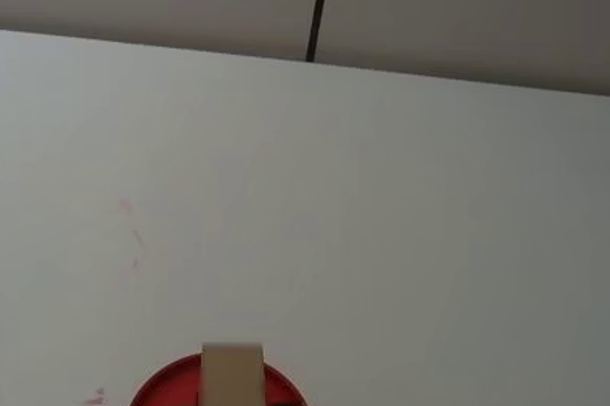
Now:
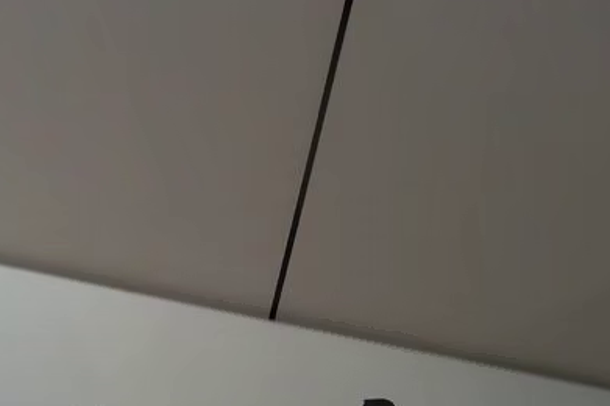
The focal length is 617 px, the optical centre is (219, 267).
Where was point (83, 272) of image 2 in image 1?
[69, 27]
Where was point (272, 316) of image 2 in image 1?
[309, 57]
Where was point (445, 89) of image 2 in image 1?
out of view
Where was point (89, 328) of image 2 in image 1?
[80, 90]
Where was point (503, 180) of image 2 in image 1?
out of view
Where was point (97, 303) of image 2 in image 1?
[87, 59]
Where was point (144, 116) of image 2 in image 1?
out of view
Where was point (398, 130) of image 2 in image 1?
out of view
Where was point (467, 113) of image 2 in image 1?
out of view
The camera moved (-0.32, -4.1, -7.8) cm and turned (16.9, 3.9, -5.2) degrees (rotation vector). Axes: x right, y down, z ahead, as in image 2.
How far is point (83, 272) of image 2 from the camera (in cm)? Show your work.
Same point in image 1: (69, 27)
Lens distortion: small
Corrected for the turn = (69, 27) rotated by (-16.9, -3.9, 5.2) degrees = (49, 204)
Parallax in y = 204 - 272 = -68 px
Pixels from centre = 204 - 267 = -63 px
Depth = (focal length × move down - pixels from centre × move ahead) / parallax = (617 × (-4.1) - (-63) × (-7.8)) / (-68) = (-2529.7 - 491.4) / (-68) = -3021.1 / (-68) = 44.4 cm
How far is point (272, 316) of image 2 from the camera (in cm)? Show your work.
Same point in image 1: (309, 57)
Lens distortion: small
Corrected for the turn = (309, 57) rotated by (-16.9, -3.9, 5.2) degrees = (272, 254)
Parallax in y = 254 - 316 = -62 px
Pixels from centre = 254 - 267 = -13 px
Depth = (focal length × move down - pixels from centre × move ahead) / parallax = (617 × (-4.1) - (-13) × (-7.8)) / (-62) = (-2529.7 - 101.4) / (-62) = -2631.1 / (-62) = 42.4 cm
